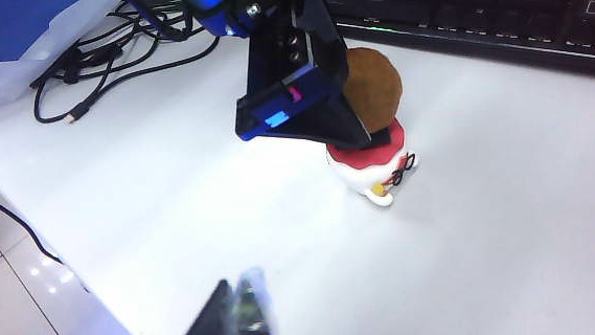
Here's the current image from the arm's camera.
Relative to the hand, does the black keyboard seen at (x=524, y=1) fall on the left or right? Tell me briefly.
Right, judging by the image.
From this vantage point, how far off is the black keyboard (m)? Tell me briefly.
Approximately 0.381 m.
